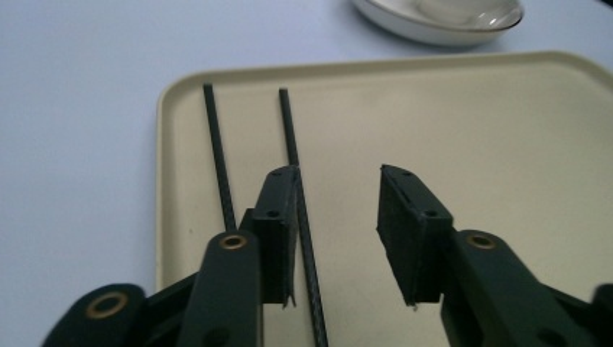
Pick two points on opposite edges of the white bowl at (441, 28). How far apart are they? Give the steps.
Physical span ≈ 13.1 cm
Edge pixels: (378, 23), (516, 23)
Apparent span = 516 - 378 = 138 px
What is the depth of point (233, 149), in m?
0.187
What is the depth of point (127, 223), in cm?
15.3
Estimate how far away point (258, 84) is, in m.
0.225
